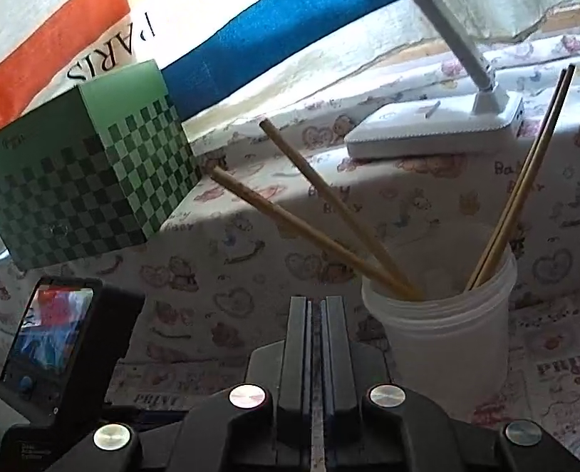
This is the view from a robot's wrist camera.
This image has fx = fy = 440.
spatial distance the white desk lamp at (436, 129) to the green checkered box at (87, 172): 25.4cm.
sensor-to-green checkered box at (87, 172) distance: 30.4cm.
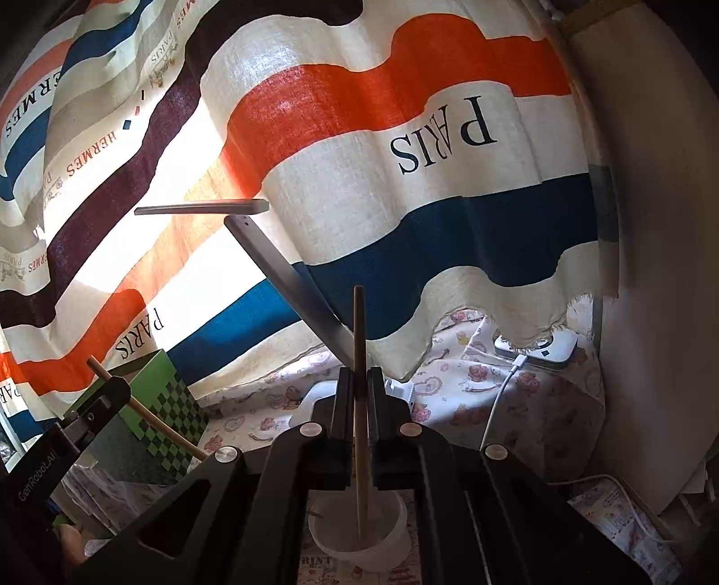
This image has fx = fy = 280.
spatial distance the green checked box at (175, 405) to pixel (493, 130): 43.9cm.
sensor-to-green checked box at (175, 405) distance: 29.1cm.
